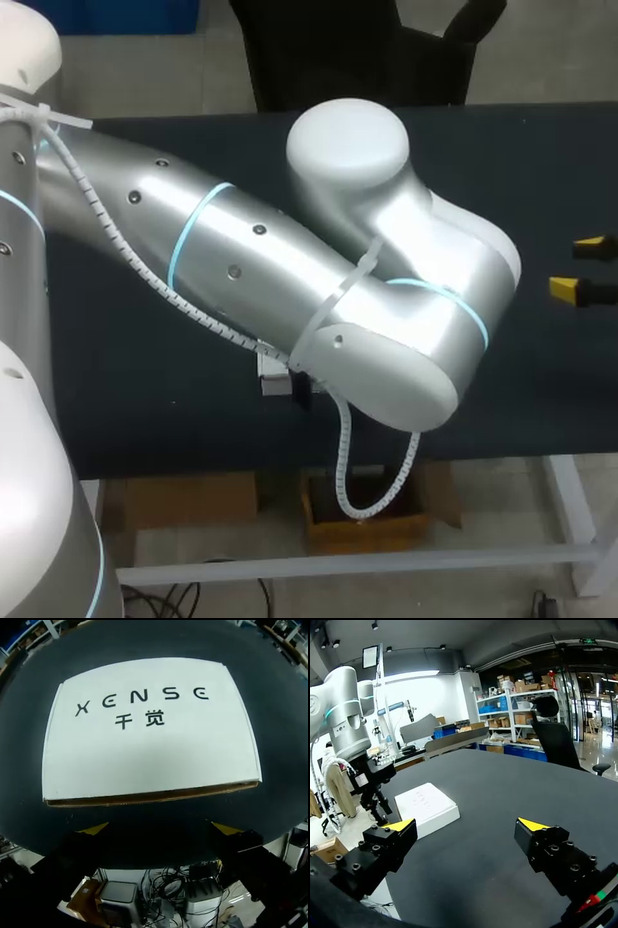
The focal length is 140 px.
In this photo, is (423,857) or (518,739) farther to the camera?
(518,739)

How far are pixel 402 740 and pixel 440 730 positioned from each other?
1.20 m

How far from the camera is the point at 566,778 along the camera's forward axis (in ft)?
1.24

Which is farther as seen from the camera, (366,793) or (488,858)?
(366,793)

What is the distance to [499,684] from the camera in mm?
3123

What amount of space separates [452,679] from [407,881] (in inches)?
176.30

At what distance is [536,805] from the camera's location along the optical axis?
30.4 cm

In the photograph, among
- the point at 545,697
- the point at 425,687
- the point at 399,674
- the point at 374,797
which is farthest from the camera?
the point at 425,687

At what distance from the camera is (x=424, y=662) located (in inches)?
105.21

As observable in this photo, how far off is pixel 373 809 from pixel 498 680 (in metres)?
3.87

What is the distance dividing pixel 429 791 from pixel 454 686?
412.9 centimetres

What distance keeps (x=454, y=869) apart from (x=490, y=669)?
4820mm

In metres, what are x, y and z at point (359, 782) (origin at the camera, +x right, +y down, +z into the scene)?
(-0.233, 0.019, 0.233)

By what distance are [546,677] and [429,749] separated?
251.8 cm

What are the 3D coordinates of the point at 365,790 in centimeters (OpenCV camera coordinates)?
(-22.3, 3.7, 24.5)

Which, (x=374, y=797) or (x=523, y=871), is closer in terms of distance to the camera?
(x=523, y=871)

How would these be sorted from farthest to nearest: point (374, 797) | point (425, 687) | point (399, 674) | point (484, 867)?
point (425, 687) > point (399, 674) > point (374, 797) > point (484, 867)

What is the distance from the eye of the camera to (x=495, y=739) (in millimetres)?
3347

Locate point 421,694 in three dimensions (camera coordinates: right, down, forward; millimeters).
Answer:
(-1159, -2176, 3099)

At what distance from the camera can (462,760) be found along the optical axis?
2.541 ft

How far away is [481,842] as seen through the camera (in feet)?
0.80

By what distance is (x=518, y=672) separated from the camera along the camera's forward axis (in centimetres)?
315.7

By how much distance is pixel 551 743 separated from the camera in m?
0.81
